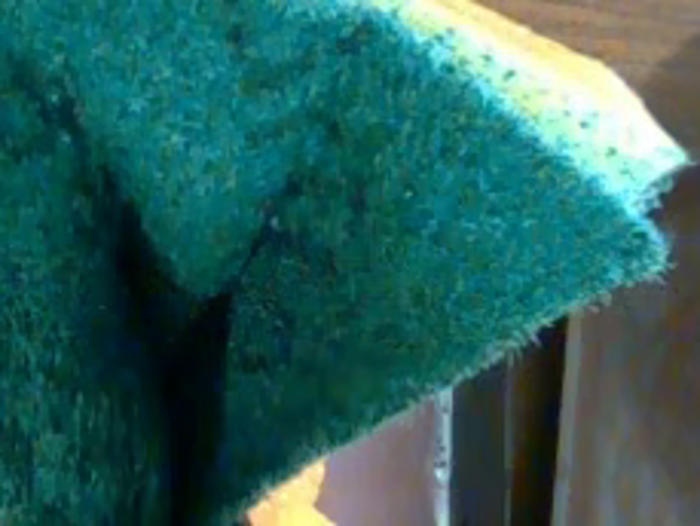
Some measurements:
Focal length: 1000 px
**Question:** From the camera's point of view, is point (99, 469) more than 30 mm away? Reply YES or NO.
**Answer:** YES

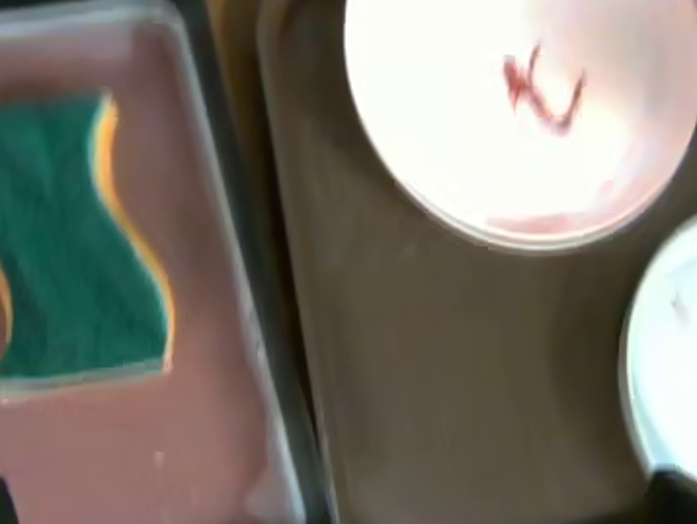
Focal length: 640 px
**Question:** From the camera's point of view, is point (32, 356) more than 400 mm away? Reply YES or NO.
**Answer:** NO

